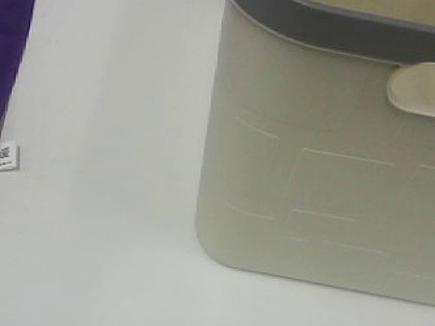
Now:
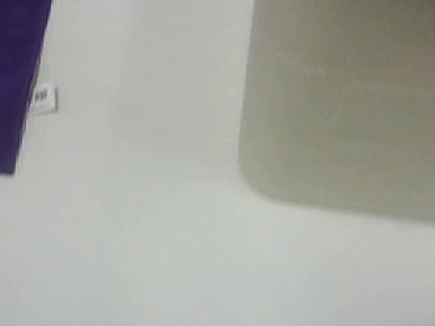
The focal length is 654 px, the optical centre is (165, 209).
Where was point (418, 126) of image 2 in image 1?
[369, 192]
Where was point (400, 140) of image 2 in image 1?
[351, 206]
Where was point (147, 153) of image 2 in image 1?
[106, 212]
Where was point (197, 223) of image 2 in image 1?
[153, 282]
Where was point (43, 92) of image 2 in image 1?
[5, 151]
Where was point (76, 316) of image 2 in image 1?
out of view
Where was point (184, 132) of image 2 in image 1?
[144, 193]
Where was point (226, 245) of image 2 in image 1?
[181, 305]
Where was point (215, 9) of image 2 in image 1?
[178, 79]
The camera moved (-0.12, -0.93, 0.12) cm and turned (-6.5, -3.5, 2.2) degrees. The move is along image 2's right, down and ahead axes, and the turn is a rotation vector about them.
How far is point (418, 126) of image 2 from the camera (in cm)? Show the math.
In image 1: (369, 192)
Lens distortion: small
Without the rotation = (369, 192) rotated by (6.5, 3.5, -2.2) degrees = (414, 107)
Parallax in y = 107 − 126 = -19 px
Pixels from centre = 107 − 209 = -102 px
Depth = (focal length × move down − pixels from centre × move ahead) ÷ parallax = (654 × (-0.93) − (-102) × 0.12) ÷ (-19) = (-608.22 − (-12.24)) ÷ (-19) = -595.98 ÷ (-19) = 31.4 cm
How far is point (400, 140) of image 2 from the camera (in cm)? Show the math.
In image 1: (351, 206)
Lens distortion: small
Without the rotation = (351, 206) rotated by (6.5, 3.5, -2.2) degrees = (395, 122)
Parallax in y = 122 − 140 = -18 px
Pixels from centre = 122 − 209 = -87 px
Depth = (focal length × move down − pixels from centre × move ahead) ÷ parallax = (654 × (-0.93) − (-87) × 0.12) ÷ (-18) = (-608.22 − (-10.44)) ÷ (-18) = -597.78 ÷ (-18) = 33.2 cm
